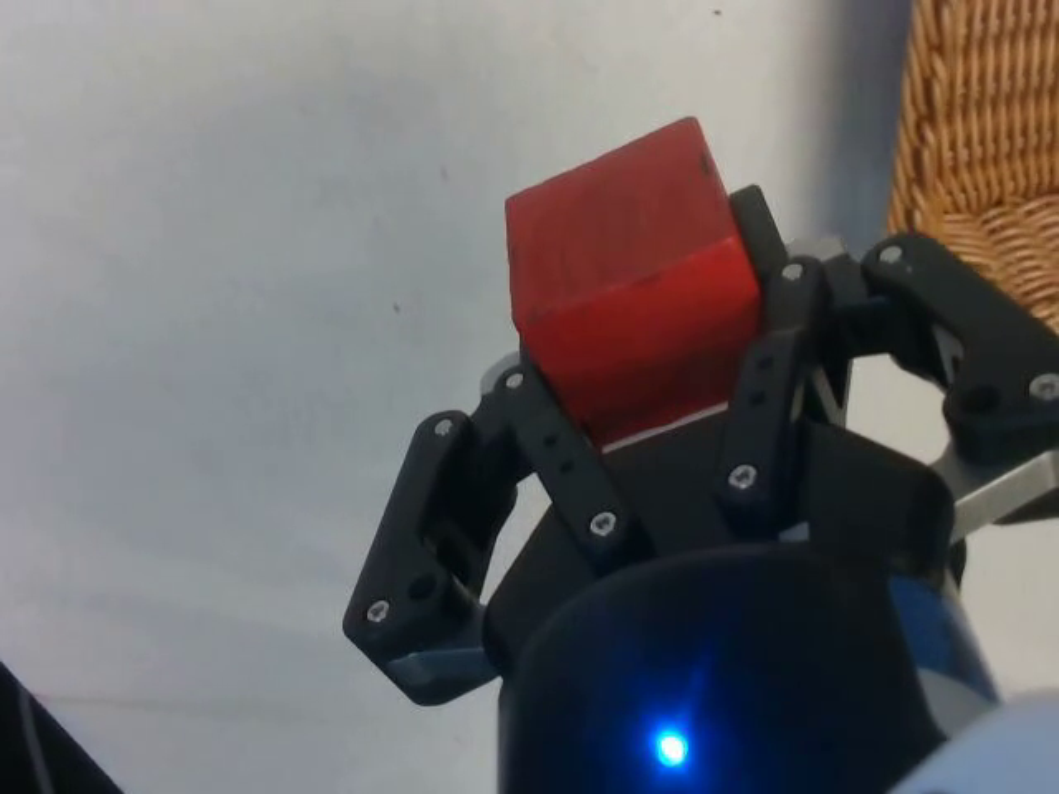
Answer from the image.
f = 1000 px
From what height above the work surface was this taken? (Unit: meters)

0.369 m

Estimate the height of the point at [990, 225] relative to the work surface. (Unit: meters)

0.020 m

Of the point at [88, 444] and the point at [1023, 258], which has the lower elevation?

the point at [88, 444]

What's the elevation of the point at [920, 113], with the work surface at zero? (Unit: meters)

0.060 m

